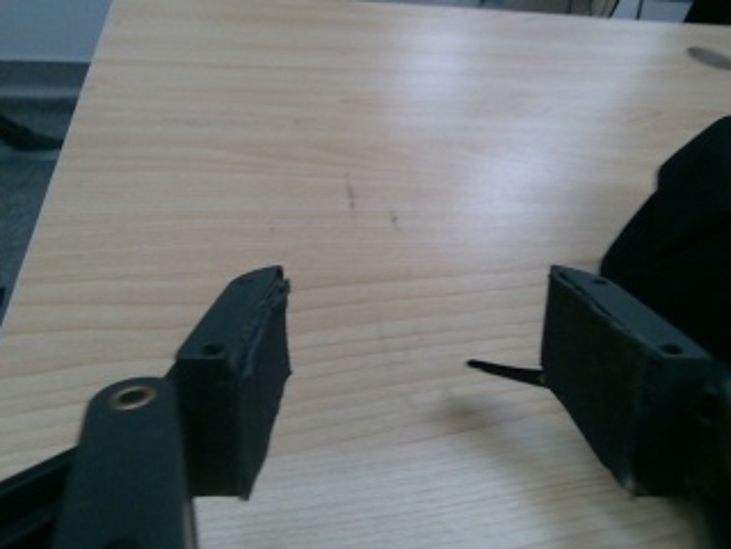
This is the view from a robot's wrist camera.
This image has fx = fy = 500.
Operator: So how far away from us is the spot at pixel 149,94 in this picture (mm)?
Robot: 307 mm.
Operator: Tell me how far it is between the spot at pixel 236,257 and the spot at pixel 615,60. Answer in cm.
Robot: 40.6 cm.
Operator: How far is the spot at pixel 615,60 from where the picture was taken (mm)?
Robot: 447 mm.
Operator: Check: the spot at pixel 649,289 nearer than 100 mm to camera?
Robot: No.
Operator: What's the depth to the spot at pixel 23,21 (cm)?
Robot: 124.3 cm.
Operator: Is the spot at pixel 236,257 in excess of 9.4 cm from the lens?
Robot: Yes.
